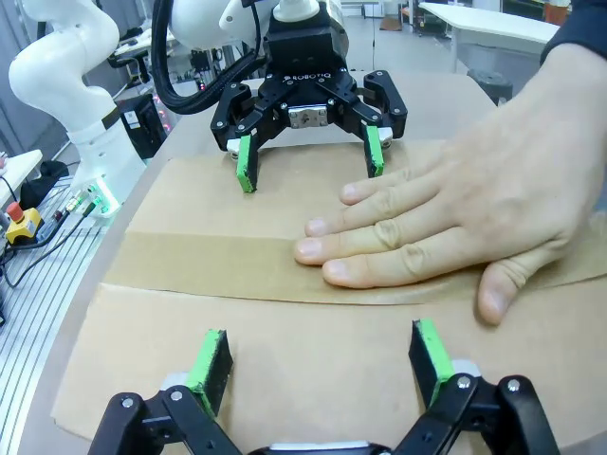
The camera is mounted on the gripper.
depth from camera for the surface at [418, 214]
around 17.5 cm
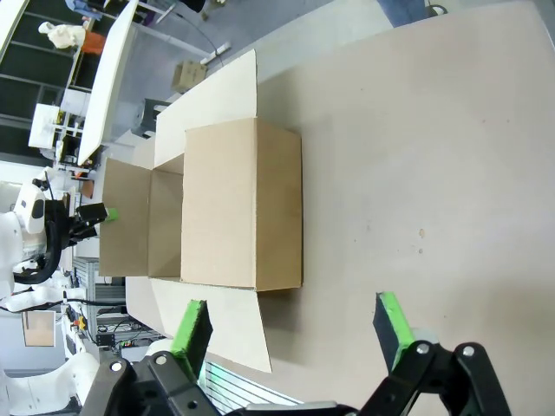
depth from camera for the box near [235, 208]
around 42.7 cm
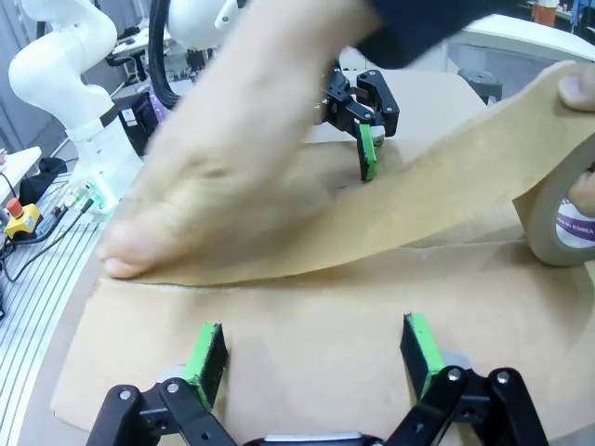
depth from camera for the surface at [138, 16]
around 376.6 cm
